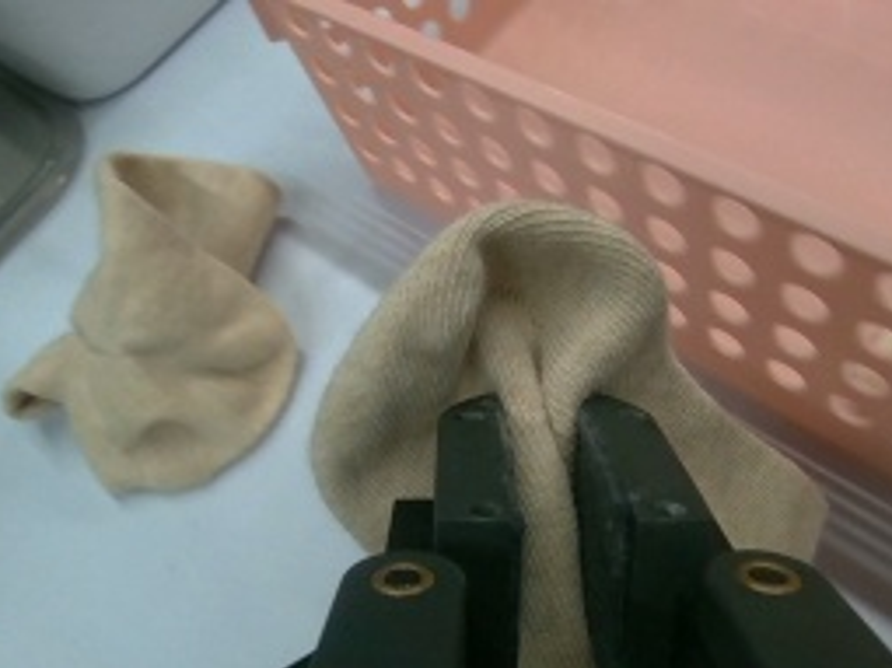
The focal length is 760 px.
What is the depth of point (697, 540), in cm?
7.7
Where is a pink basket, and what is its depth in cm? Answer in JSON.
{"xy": [785, 134], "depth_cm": 21.9}
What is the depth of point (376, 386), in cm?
10.7
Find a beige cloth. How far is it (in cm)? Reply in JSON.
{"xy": [166, 372], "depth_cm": 20.7}
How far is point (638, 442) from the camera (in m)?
0.093
